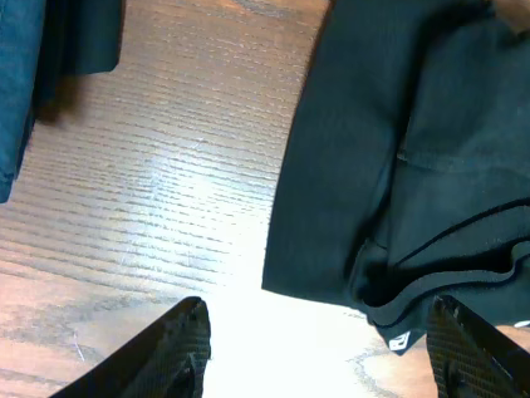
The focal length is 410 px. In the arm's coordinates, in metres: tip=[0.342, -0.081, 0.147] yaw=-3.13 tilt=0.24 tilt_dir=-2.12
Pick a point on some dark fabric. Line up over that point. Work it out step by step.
Dark fabric: pixel (499, 182)
Where the gripper would land: (283, 163)
Offset right in the image ≈ 0.136 m
Offset up in the image ≈ -0.014 m
Image right, in the arm's axes = (cos(yaw), sin(yaw)) = (cos(-3.13), sin(-3.13)) = (-1.000, -0.012)
Image up, in the arm's axes = (-sin(yaw), cos(yaw)) = (0.012, -1.000)
Move = offset right · image right + offset up · image up = 0.136 · (-1.000, -0.012) + (-0.014) · (0.012, -1.000) = (-0.136, 0.012) m
Target = tip + move = (0.342, -0.081) + (-0.136, 0.012) = (0.206, -0.069) m
Length of the move = √((-0.136)² + 0.012²) = 0.137 m
Already lined up (within 0.02 m)? 0.137 ≥ 0.02, so no
